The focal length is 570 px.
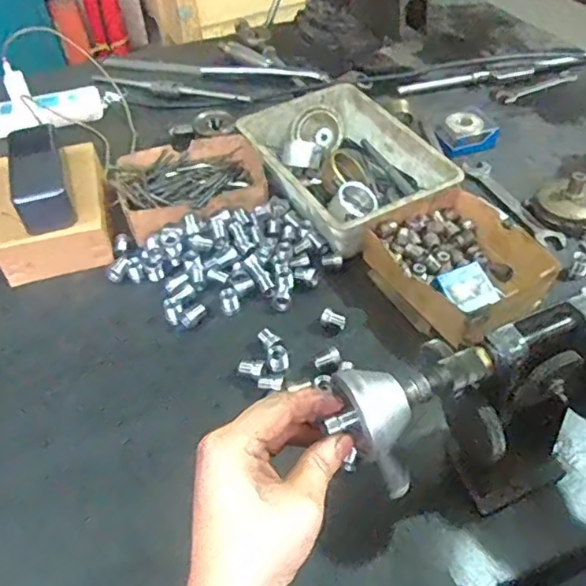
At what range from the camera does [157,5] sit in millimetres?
2164

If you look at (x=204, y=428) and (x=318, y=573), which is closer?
(x=318, y=573)

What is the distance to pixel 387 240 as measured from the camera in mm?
624

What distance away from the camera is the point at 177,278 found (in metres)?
0.629

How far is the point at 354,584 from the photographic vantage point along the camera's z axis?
41.9 cm

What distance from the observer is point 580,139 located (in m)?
0.807

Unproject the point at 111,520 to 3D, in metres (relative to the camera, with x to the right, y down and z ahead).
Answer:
(-0.144, 0.180, 0.454)

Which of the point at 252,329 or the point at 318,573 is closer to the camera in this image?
the point at 318,573

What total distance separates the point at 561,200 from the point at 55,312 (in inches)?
23.12

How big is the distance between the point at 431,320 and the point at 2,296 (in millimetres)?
468

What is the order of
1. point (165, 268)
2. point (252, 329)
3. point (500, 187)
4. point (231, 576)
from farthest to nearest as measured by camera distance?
point (500, 187), point (165, 268), point (252, 329), point (231, 576)

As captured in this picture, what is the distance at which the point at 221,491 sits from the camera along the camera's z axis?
277 mm

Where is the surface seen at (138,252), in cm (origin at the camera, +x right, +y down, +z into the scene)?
(-17.8, -4.7, 65.8)

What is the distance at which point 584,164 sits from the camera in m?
0.735

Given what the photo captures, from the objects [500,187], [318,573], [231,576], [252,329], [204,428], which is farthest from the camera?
[500,187]

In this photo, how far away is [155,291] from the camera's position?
62.5 centimetres

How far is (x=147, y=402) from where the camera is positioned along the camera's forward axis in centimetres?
53.2

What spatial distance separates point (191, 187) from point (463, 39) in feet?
2.022

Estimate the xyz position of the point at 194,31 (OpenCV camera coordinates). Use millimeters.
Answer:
(-362, -955, 2094)

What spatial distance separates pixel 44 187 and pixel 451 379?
1.519 ft

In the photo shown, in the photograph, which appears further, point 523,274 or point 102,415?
point 523,274

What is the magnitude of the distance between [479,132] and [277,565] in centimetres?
66.9

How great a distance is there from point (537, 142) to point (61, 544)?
0.756 m
